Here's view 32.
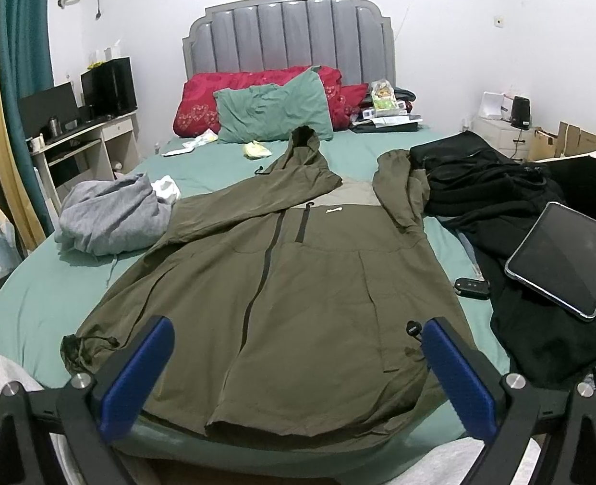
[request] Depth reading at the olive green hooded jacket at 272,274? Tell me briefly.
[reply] Close to 20.1 in.
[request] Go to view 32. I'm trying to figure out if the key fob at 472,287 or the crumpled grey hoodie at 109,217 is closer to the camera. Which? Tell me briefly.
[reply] Closer: the key fob
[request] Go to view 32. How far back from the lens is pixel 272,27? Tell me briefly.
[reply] About 62.5 in.
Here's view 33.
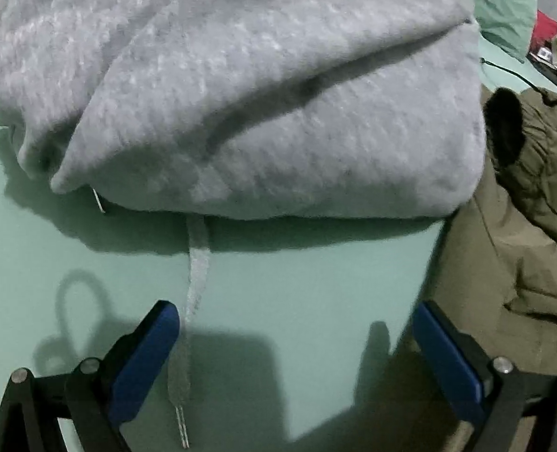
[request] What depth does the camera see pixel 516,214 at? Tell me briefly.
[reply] It's about 6.1 in away.
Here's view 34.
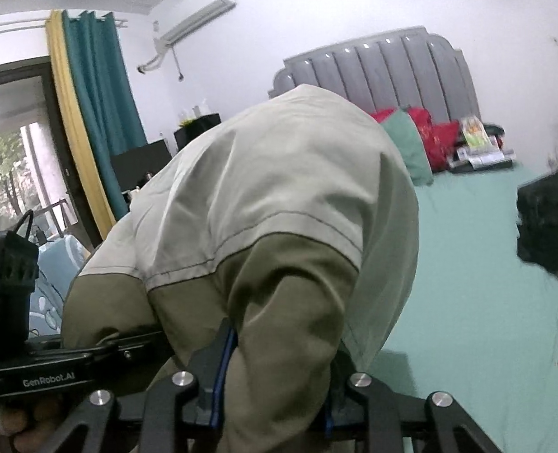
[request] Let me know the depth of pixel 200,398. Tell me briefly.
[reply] The camera is 2.9 in from pixel 200,398.
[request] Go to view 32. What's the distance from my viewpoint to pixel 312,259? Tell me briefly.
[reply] Around 21.2 in.
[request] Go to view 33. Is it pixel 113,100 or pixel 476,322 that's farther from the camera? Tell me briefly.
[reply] Pixel 476,322, it's more distant.
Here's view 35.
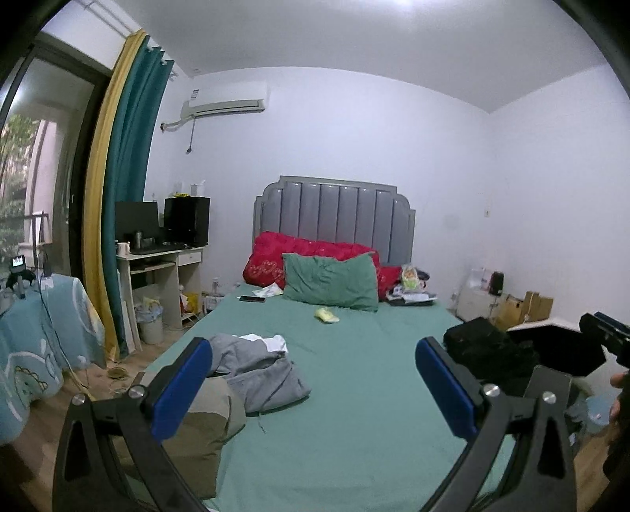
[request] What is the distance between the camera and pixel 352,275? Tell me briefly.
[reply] Looks like 58.8 in.
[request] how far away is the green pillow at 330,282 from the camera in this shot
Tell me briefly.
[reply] It's 59.4 in away.
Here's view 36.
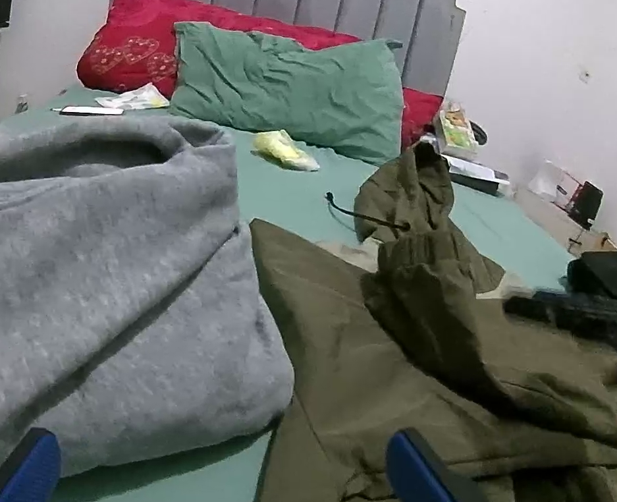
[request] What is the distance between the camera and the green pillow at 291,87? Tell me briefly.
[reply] Estimated at 38.5 in.
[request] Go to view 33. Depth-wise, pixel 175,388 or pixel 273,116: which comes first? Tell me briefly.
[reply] It looks like pixel 273,116 is nearer.
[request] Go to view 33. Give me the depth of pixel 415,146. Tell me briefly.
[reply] Pixel 415,146 sits about 3.7 in away.
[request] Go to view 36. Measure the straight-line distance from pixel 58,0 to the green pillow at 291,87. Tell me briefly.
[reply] Looks like 44.2 in.
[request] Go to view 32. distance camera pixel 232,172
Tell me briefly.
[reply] The depth is 40.2 in.
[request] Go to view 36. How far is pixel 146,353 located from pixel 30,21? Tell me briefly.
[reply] ~69.8 in
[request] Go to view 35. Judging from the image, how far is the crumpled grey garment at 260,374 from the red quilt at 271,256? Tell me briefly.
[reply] I get 48.8 in.
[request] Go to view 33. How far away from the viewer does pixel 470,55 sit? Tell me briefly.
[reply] The depth is 3.6 in.
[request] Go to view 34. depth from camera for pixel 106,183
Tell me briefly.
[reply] Around 62.0 in.
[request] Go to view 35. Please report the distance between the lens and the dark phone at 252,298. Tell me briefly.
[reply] 58.0 in, roughly.
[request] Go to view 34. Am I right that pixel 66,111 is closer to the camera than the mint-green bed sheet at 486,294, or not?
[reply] no
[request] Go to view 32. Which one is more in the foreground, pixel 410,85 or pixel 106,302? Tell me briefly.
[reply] Pixel 106,302.
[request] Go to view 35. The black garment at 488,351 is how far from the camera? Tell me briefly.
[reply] 27.4 in from the camera.
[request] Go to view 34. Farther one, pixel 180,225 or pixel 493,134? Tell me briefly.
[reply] Farther: pixel 493,134
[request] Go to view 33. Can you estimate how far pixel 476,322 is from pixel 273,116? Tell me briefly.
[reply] approx 4.8 in
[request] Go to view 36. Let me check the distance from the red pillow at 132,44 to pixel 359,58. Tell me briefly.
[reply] About 25.3 in, straight-line.
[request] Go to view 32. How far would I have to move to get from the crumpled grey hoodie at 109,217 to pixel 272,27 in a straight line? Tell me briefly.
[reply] That's roughly 67.4 in.
